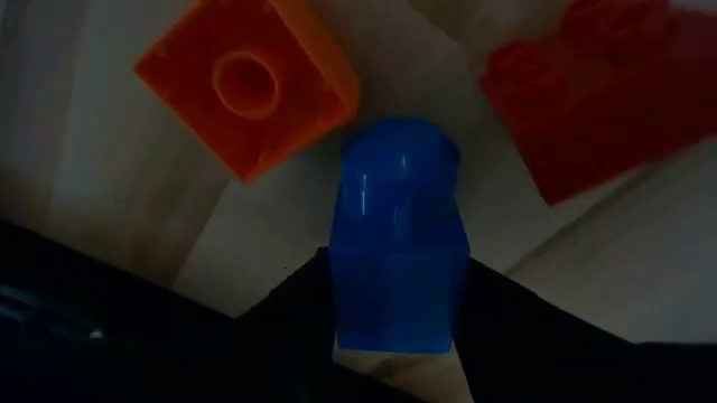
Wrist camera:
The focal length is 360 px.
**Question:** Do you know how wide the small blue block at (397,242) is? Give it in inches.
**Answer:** 1.2 in

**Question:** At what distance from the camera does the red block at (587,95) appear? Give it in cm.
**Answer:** 6.5 cm

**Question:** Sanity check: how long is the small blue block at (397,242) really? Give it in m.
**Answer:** 0.060 m

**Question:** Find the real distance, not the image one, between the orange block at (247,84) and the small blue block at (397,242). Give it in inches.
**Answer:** 1.8 in

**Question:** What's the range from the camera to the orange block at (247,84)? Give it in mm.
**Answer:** 70 mm

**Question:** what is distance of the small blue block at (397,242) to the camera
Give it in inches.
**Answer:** 3.2 in

